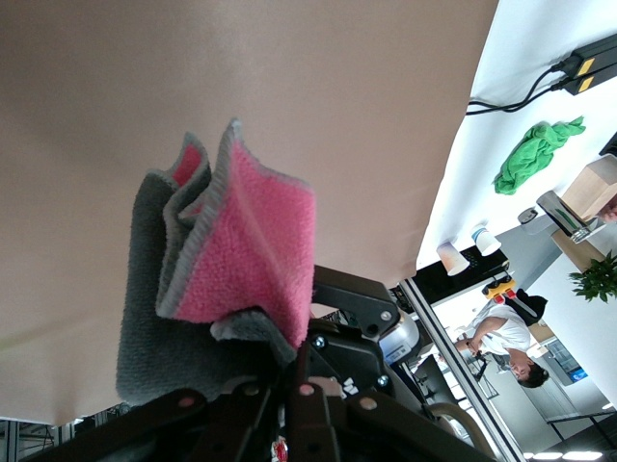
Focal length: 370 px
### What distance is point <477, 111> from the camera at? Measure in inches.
~27.2 inches

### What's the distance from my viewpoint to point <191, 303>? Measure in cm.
~13.3 centimeters

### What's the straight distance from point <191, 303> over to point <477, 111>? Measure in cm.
~70.7 centimeters

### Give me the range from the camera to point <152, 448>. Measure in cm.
~9.7 centimeters

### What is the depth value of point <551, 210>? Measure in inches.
~45.7 inches

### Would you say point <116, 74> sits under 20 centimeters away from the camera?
no

